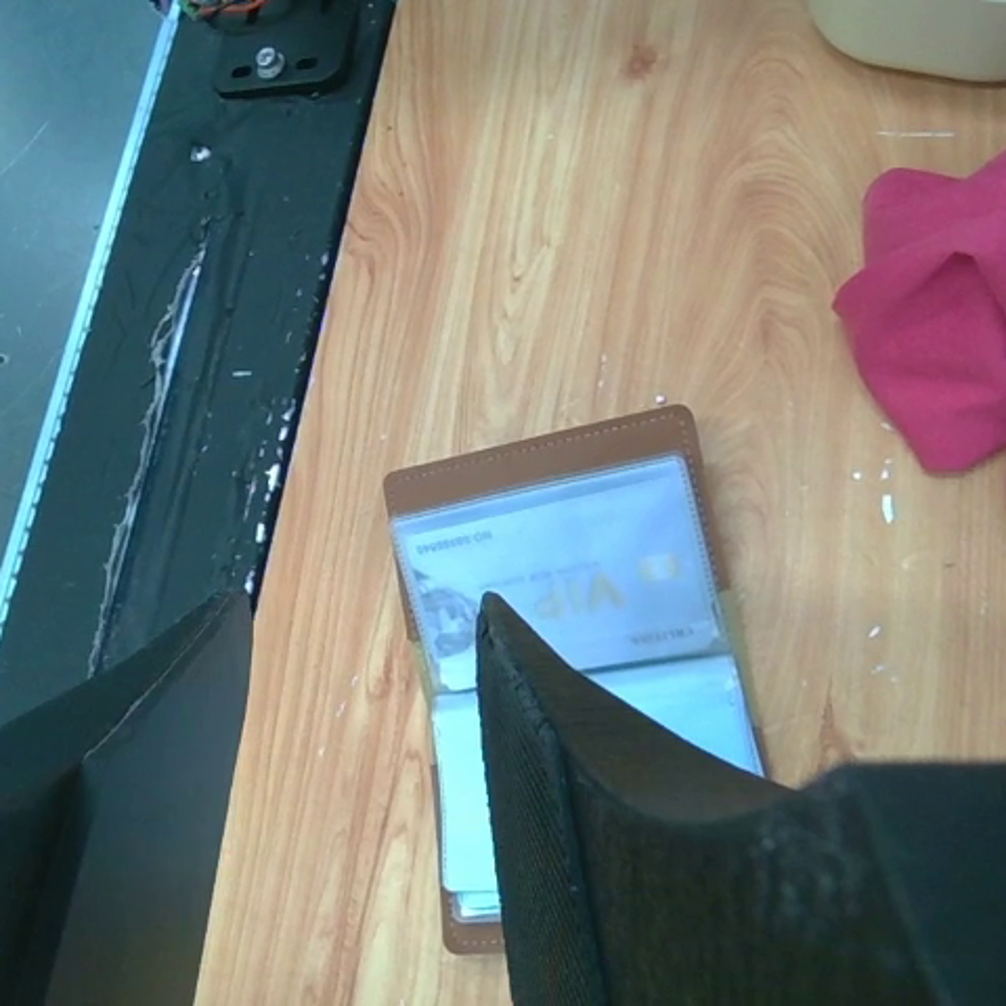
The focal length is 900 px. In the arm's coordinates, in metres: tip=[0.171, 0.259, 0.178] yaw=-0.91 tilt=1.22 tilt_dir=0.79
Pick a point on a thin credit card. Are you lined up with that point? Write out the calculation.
Thin credit card: pixel (579, 545)
Where the gripper would land if it went straight down: (541, 710)
Error right in the image ≈ 0.019 m
Error up in the image ≈ 0.046 m
Image right, in the arm's axes = (cos(yaw), sin(yaw)) = (cos(-0.91), sin(-0.91)) = (0.614, -0.790)
Image up, in the arm's axes = (-sin(yaw), cos(yaw)) = (0.790, 0.614)
Move = error right × image right + error up × image up = 0.019 × (0.614, -0.790) + 0.046 × (0.790, 0.614) = (0.048, 0.013) m
Target = tip + move = (0.171, 0.259) + (0.048, 0.013) = (0.219, 0.272) m
Distance to move = √(0.048² + 0.013²) = 0.050 m
Lined up (within 0.02 m)? 0.050 ≥ 0.02, so no
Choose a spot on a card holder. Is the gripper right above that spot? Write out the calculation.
Card holder: pixel (610, 455)
Where the gripper would land if it went straight down: (541, 710)
Error right in the image ≈ 0.032 m
Error up in the image ≈ 0.070 m
Image right, in the arm's axes = (cos(yaw), sin(yaw)) = (cos(-0.91), sin(-0.91)) = (0.614, -0.790)
Image up, in the arm's axes = (-sin(yaw), cos(yaw)) = (0.790, 0.614)
Move = error right × image right + error up × image up = 0.032 × (0.614, -0.790) + 0.070 × (0.790, 0.614) = (0.075, 0.018) m
Target = tip + move = (0.171, 0.259) + (0.075, 0.018) = (0.246, 0.277) m
Distance to move = √(0.075² + 0.018²) = 0.077 m
Lined up (within 0.02 m)? 0.077 ≥ 0.02, so no
